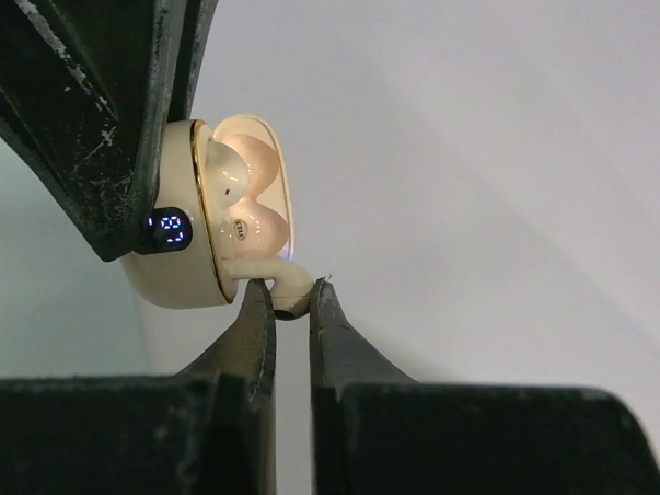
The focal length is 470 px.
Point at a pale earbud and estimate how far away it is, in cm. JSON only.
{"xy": [226, 167], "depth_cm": 12.8}
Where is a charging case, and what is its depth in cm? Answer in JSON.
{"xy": [216, 242], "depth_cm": 12.4}
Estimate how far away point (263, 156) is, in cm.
14.1
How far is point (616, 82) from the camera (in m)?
0.578
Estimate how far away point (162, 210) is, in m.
0.120
